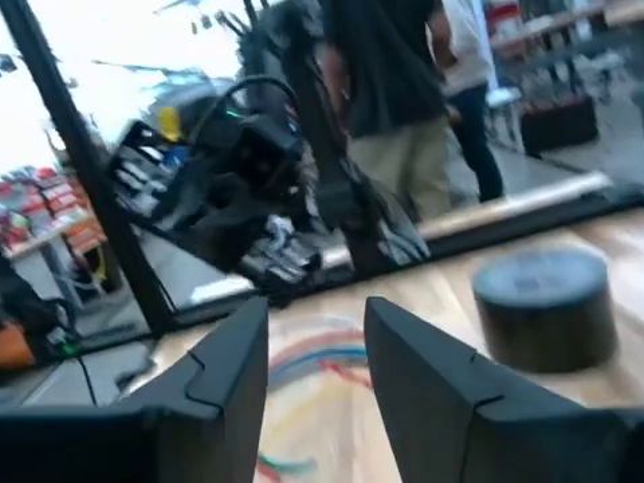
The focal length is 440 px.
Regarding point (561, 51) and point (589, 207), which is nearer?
point (589, 207)

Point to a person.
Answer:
[389, 93]

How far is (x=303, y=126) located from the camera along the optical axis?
1.923 feet

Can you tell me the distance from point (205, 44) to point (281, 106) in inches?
197.01

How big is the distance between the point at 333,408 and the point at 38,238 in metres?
3.54

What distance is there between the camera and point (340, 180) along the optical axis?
609mm

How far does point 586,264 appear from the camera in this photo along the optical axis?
0.39 metres

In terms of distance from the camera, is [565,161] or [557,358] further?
[565,161]

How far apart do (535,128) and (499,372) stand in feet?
13.68

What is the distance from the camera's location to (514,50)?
464.7 cm

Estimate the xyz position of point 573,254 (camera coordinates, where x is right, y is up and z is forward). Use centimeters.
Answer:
(22.3, -1.1, 41.0)

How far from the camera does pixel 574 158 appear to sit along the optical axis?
350.6cm

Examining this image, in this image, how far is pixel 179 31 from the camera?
15.598 ft

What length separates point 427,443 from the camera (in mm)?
76

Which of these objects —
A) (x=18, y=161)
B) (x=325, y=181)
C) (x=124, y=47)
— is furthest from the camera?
(x=124, y=47)

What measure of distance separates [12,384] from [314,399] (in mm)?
3076

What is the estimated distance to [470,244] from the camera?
2.125 ft

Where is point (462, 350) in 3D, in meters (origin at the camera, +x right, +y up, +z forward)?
(0.024, -0.019, 0.077)
